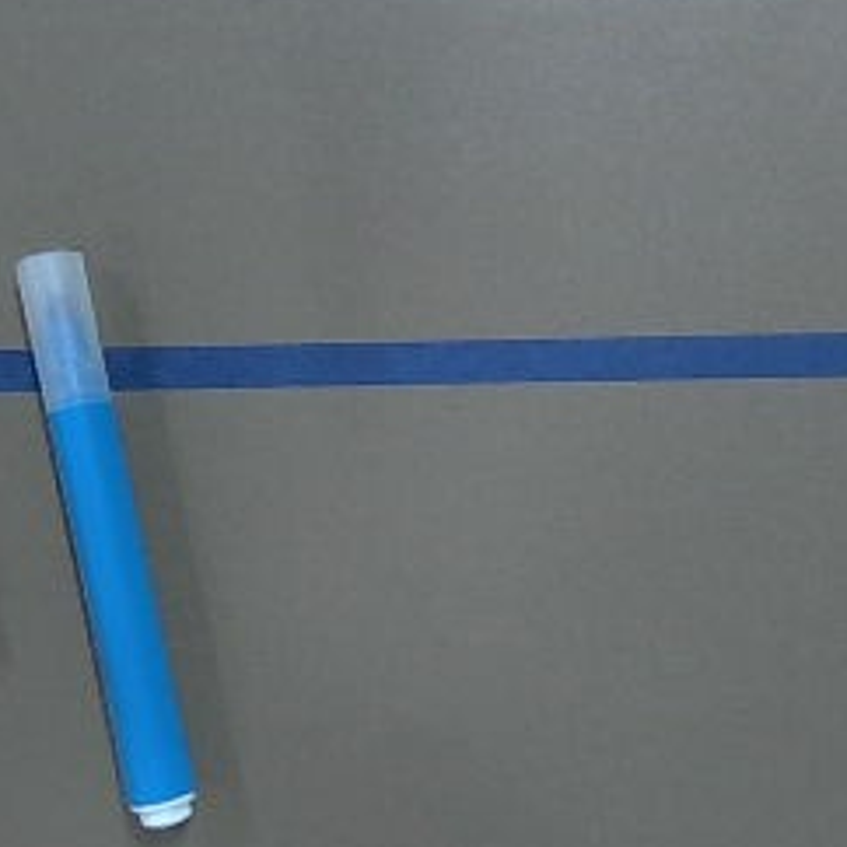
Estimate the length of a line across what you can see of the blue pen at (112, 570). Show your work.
True span ≈ 13.3 cm
Edges: (44, 252), (167, 824)
Apparent span = √((167 - 44)² + (824 - 252)²) = 585 px
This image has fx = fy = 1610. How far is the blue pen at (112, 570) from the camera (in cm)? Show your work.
Depth = focal length · true span / apparent span = 1610 · 13.3 / 585 = 36.6 cm
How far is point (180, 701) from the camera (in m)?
0.378
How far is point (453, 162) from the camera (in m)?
0.374
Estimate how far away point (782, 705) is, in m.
0.372
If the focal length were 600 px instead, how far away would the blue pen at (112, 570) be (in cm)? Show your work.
Depth = focal length · true span / apparent span = 600 · 13.3 / 585 = 13.6 cm
